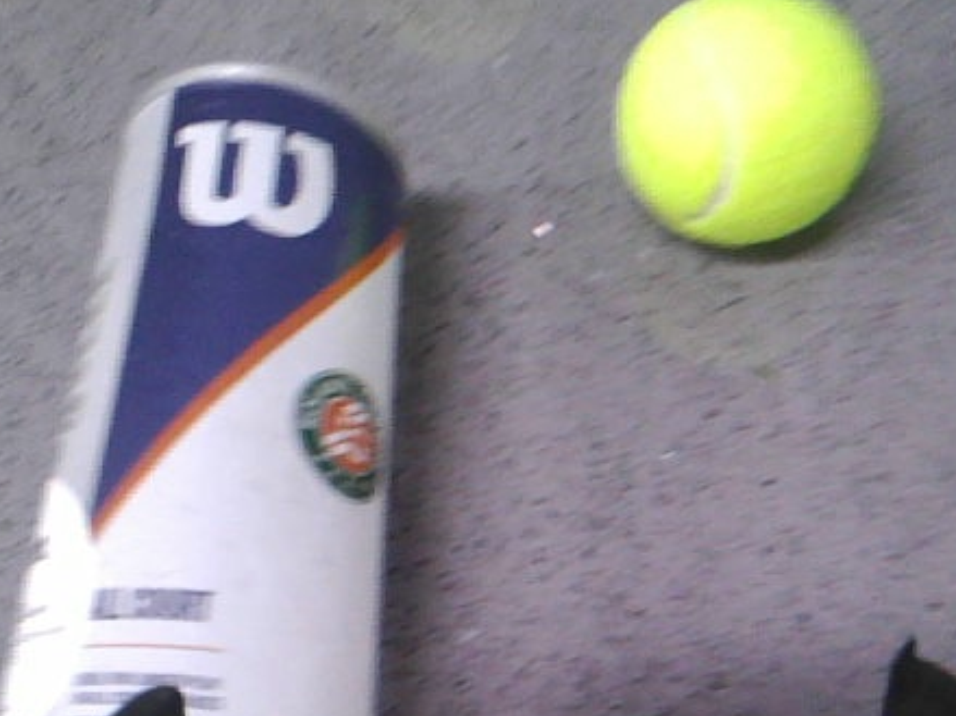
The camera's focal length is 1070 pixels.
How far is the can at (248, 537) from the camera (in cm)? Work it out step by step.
Actual size ≈ 7.0 cm
Edge pixels: (37, 524), (384, 546)
Size in the image = √((384 − 37)² + (546 − 524)²) = 348 px
Distance from the camera = focal length × actual size / size in the image = 1070 × 7.0 / 348 = 21.5 cm
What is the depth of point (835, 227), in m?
0.307
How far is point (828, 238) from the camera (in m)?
0.306
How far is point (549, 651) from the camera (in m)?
0.260
